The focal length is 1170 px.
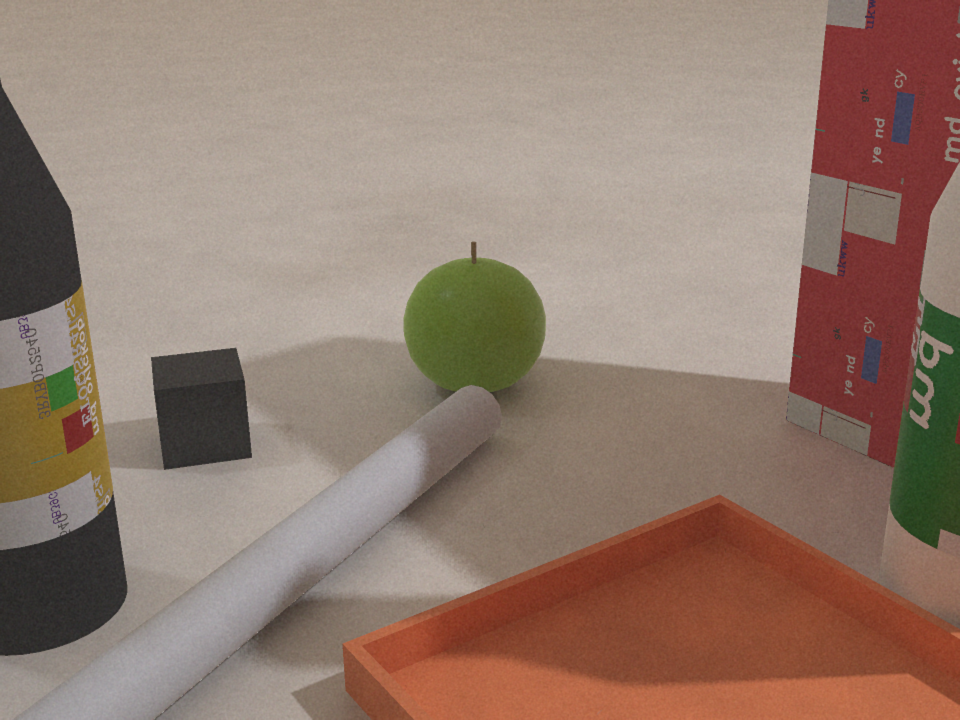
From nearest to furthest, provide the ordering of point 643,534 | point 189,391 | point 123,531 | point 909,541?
point 909,541 → point 643,534 → point 123,531 → point 189,391

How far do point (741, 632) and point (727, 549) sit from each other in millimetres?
51

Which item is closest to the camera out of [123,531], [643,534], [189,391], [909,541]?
[909,541]

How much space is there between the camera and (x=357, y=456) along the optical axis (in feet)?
1.670

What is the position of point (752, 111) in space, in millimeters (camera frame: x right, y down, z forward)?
(282, -257, 1210)

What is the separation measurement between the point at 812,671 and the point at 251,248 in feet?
1.725

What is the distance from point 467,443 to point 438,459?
0.074 ft

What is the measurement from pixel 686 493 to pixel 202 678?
0.209 metres

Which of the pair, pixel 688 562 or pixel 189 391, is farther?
pixel 189 391

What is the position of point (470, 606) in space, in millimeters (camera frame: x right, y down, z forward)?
(-3, 79, 377)

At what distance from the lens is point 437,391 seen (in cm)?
57.1

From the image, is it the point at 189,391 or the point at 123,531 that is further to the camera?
the point at 189,391

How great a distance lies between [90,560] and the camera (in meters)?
0.386

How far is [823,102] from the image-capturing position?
478 millimetres

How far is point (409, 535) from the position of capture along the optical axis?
44.8cm

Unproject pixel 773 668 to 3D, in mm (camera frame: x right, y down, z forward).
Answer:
(92, 97, 367)

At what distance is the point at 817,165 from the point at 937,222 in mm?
152

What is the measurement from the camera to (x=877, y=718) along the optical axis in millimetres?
345

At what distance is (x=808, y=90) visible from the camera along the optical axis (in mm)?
1318

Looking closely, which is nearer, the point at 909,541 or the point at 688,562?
the point at 909,541

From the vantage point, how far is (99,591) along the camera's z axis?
39.3 cm

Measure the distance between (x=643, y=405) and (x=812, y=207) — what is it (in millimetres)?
122

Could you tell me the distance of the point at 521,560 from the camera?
1.415 feet
